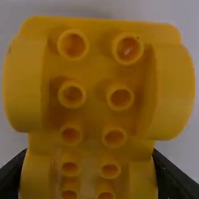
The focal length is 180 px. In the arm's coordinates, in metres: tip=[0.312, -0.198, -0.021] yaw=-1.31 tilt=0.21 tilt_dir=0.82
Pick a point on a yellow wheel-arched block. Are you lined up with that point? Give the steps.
Yellow wheel-arched block: at (93, 73)
Where the gripper would land: (87, 156)
Gap right in the image ≈ 0.005 m
Gap up in the image ≈ 0.048 m
Image right, in the arm's axes = (cos(yaw), sin(yaw)) = (cos(-1.31), sin(-1.31)) = (0.258, -0.966)
Image up, in the arm's axes = (-sin(yaw), cos(yaw)) = (0.966, 0.258)
Move = gap right × image right + gap up × image up = 0.005 × (0.258, -0.966) + 0.048 × (0.966, 0.258) = (0.048, 0.008) m
Target = tip + move = (0.312, -0.198) + (0.048, 0.008) = (0.360, -0.190) m
Length of the move = √(0.048² + 0.008²) = 0.049 m
Lined up (within 0.02 m)? 0.049 ≥ 0.02, so no
